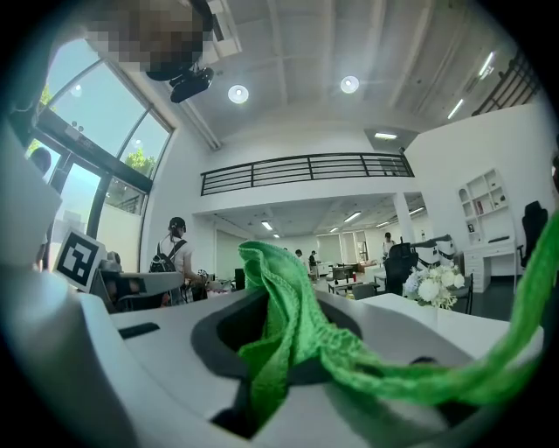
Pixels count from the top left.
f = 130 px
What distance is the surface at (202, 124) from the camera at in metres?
Estimated at 2.98 meters.
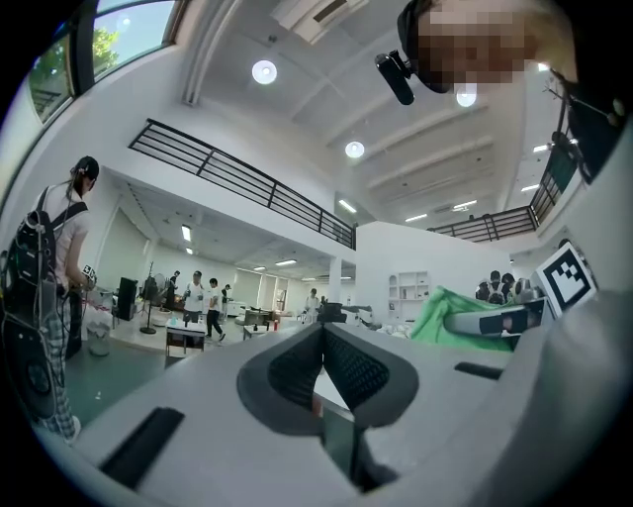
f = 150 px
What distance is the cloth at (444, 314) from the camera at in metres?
Estimated at 0.15 meters.
